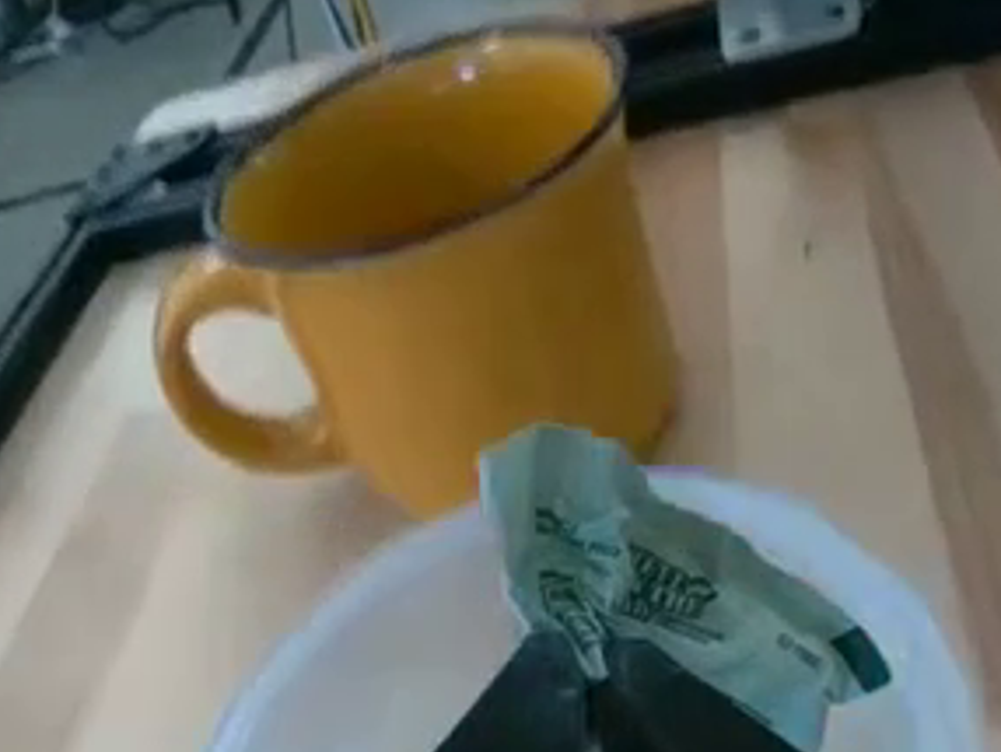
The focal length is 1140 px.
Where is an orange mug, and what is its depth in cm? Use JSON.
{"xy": [505, 201], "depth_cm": 24.0}
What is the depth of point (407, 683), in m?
0.188
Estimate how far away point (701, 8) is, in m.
0.454
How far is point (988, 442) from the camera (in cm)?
27.4
